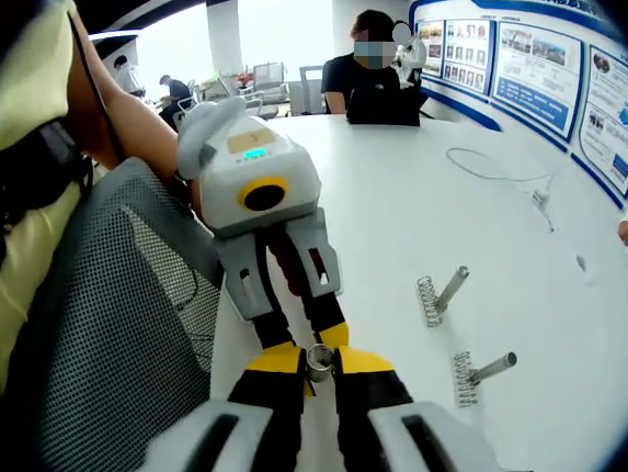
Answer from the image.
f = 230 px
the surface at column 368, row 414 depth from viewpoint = 0.052 metres
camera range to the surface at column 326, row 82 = 0.870 metres
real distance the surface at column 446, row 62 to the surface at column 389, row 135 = 3.418 metres
